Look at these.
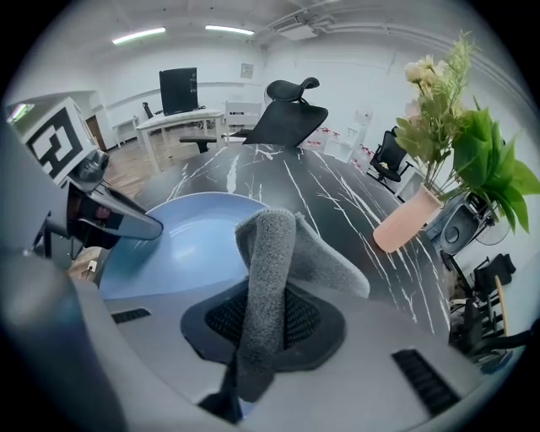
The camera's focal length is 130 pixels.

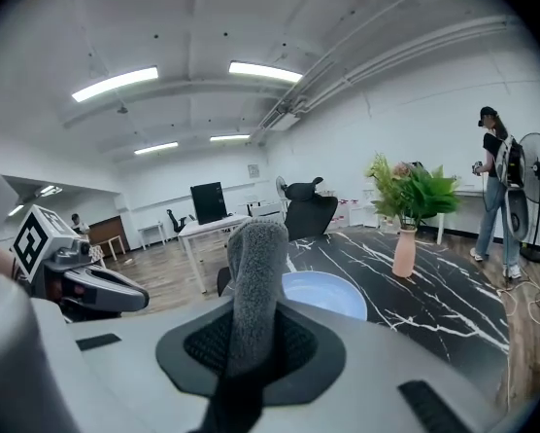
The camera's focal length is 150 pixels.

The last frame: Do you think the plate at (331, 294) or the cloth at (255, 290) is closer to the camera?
the cloth

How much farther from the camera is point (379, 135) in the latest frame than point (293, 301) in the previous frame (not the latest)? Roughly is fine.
2.2 m

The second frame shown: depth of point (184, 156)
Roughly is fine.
approx. 4.5 m

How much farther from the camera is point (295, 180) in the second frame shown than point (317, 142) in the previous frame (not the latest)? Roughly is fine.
2.1 m

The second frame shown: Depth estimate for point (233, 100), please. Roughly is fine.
approx. 3.0 m

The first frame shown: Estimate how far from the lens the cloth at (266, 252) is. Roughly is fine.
approx. 0.1 m

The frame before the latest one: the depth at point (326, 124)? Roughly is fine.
approx. 2.5 m

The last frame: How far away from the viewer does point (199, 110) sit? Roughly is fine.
approx. 3.0 m

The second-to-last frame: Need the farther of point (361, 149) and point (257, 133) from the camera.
point (361, 149)

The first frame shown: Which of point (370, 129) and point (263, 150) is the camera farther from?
point (370, 129)

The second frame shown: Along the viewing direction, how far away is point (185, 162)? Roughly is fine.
approx. 4.6 m

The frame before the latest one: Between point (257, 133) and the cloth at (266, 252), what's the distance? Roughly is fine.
approx. 0.9 m

